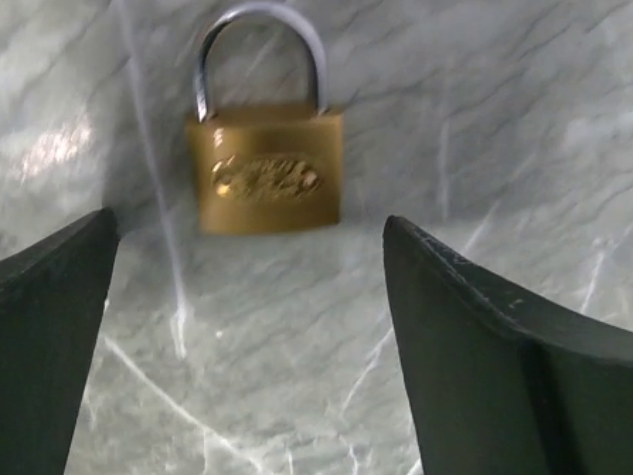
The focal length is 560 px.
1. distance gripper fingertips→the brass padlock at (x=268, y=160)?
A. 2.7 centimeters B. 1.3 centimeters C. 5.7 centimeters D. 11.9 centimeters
A
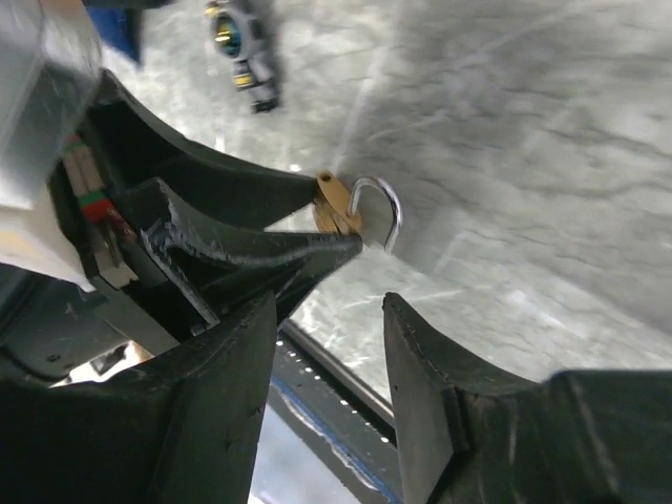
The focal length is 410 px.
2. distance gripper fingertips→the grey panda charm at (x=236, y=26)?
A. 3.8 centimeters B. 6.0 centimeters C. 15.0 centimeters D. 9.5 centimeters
C
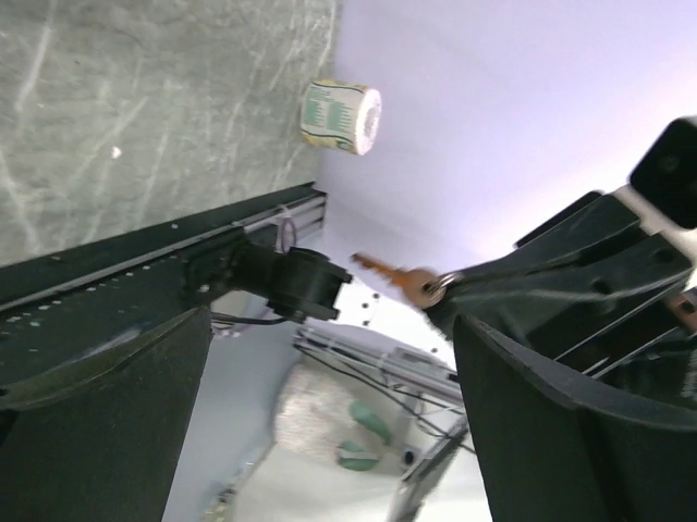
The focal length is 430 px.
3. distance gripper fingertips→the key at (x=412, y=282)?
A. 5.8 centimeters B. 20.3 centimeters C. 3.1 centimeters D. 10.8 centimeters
C
